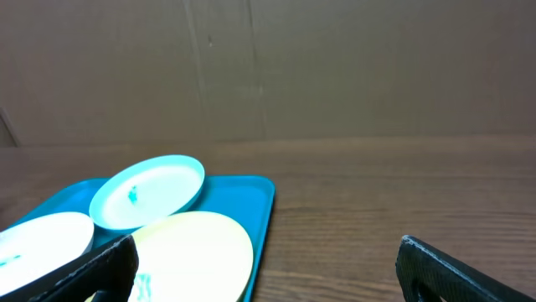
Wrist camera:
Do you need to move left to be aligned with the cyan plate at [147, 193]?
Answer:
yes
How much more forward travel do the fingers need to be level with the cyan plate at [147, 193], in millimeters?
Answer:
329
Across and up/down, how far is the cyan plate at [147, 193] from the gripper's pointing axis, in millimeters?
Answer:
left 210, down 197
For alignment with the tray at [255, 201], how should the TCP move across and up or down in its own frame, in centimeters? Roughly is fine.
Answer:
left 2, down 18
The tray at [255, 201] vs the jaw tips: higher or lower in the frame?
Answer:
higher
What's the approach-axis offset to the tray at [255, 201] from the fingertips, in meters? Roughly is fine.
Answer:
0.28
